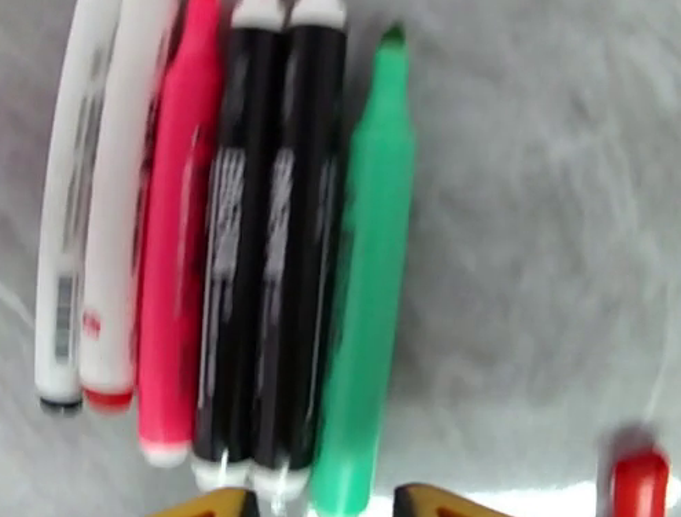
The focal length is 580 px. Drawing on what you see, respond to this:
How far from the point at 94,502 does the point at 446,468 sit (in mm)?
106

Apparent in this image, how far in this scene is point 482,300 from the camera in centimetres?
13.7

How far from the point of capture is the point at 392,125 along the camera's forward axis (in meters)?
0.12

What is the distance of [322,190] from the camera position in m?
0.13

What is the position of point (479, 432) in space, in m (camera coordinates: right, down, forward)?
(0.035, 0.045, 0.140)

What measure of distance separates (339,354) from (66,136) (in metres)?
0.09

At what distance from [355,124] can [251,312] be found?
5.1cm

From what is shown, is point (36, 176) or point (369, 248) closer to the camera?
point (369, 248)

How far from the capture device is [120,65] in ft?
0.42

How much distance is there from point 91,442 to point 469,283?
116 millimetres

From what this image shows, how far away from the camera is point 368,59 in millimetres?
135

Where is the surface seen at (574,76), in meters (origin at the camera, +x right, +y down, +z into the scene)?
(0.058, -0.044, 0.130)

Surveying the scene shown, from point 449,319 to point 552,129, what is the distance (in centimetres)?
5.3

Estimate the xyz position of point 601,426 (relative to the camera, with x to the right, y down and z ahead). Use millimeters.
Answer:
(69, 45, 137)

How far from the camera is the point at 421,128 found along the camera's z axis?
0.14 meters

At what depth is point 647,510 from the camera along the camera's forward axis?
0.402ft

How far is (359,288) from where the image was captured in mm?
126

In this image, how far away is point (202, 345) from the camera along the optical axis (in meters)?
0.13

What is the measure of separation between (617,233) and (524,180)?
28 mm
